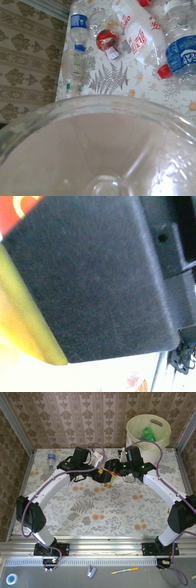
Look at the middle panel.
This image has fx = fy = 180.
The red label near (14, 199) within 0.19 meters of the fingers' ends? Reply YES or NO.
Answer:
YES
